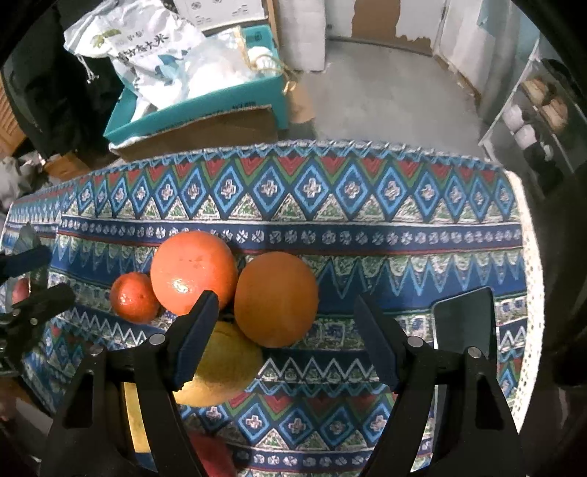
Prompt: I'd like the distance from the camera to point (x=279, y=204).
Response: Around 19.1 cm.

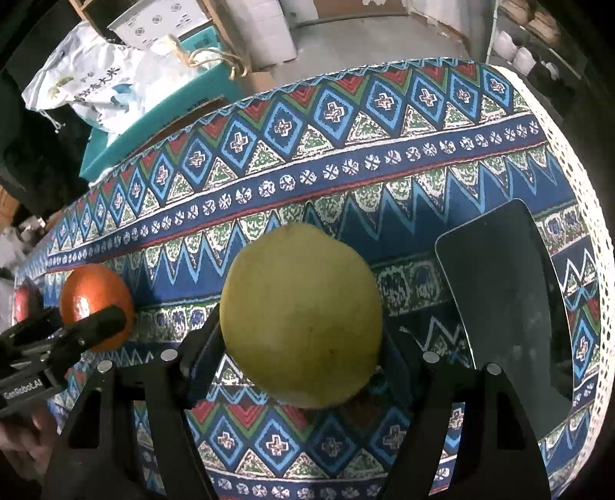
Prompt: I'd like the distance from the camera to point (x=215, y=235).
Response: Around 15.6 cm.

